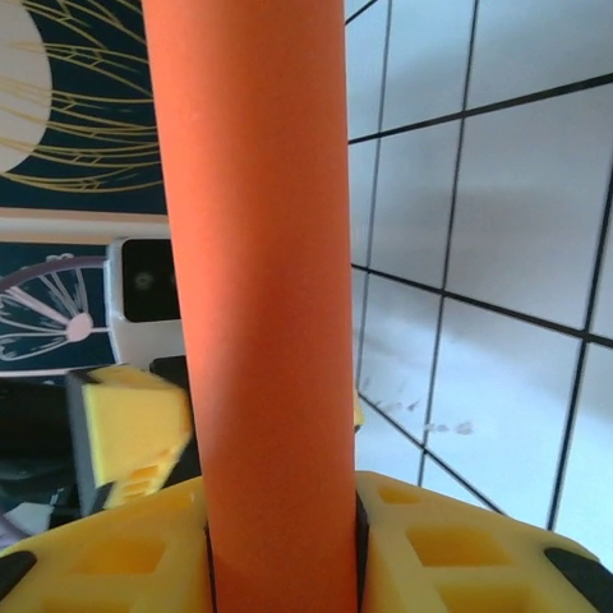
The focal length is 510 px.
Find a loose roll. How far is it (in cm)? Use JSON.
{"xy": [250, 256], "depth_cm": 5.9}
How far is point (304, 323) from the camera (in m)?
0.061
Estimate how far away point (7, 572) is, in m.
0.061
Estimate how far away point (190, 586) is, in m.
0.063
